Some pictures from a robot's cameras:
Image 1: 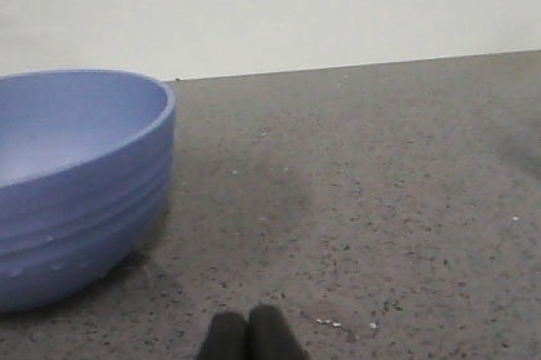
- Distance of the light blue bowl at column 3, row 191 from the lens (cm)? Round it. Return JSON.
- {"result_cm": 20}
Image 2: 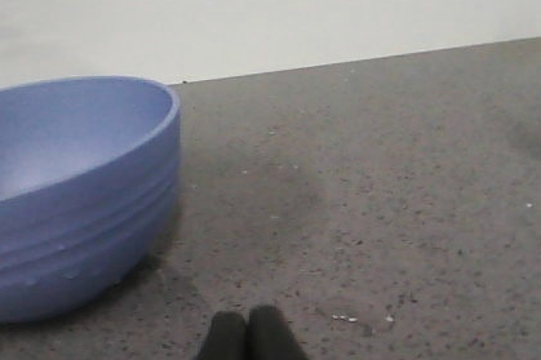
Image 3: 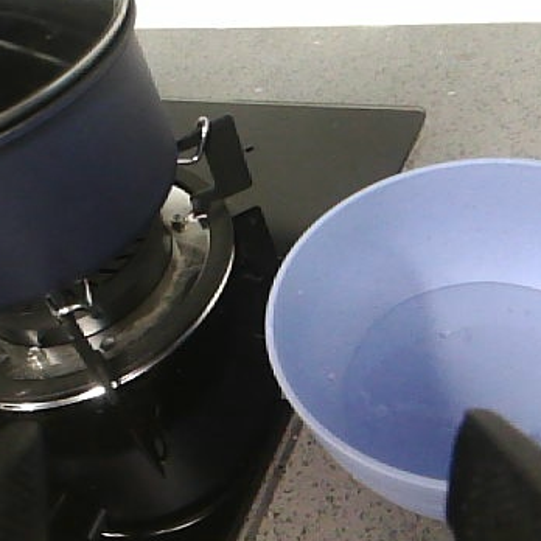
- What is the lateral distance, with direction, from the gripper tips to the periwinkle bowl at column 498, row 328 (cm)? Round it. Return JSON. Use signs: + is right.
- {"right_cm": 10}
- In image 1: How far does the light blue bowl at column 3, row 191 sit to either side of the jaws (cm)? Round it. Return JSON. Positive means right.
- {"right_cm": -8}
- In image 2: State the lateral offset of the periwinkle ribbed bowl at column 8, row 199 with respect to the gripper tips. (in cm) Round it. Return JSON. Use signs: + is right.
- {"right_cm": -8}
